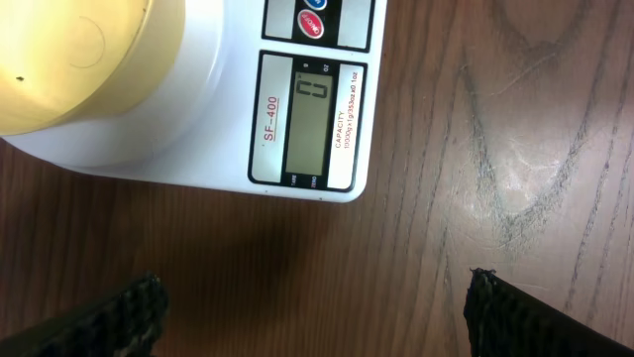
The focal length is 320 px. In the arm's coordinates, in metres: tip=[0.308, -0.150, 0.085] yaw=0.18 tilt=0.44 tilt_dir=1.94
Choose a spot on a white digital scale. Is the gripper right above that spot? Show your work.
White digital scale: at (252, 124)
Spot straight below the gripper: (331, 233)
Error right in the picture ≈ -0.040 m
Error up in the picture ≈ 0.060 m
Picture right, in the arm's axes = (cos(yaw), sin(yaw)) = (cos(0.18), sin(0.18)) = (0.984, 0.179)
Picture up, in the arm's axes = (-sin(yaw), cos(yaw)) = (-0.179, 0.984)
Move = error right · picture right + error up · picture up = -0.040 · (0.984, 0.179) + 0.060 · (-0.179, 0.984) = (-0.050, 0.052) m
New position = tip + move = (0.308, -0.150) + (-0.050, 0.052) = (0.258, -0.098) m
Distance to move = √((-0.050)² + 0.052²) = 0.072 m
Lined up (within 0.02 m)? 0.072 ≥ 0.02, so no
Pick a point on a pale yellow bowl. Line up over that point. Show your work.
Pale yellow bowl: at (89, 50)
Spot straight below the gripper: (331, 233)
Error right in the picture ≈ -0.111 m
Error up in the picture ≈ 0.091 m
Picture right, in the arm's axes = (cos(yaw), sin(yaw)) = (cos(0.18), sin(0.18)) = (0.984, 0.179)
Picture up, in the arm's axes = (-sin(yaw), cos(yaw)) = (-0.179, 0.984)
Move = error right · picture right + error up · picture up = -0.111 · (0.984, 0.179) + 0.091 · (-0.179, 0.984) = (-0.126, 0.070) m
New position = tip + move = (0.308, -0.150) + (-0.126, 0.070) = (0.182, -0.080) m
Distance to move = √((-0.126)² + 0.070²) = 0.144 m
Lined up already (within 0.02 m)? 0.144 ≥ 0.02, so no
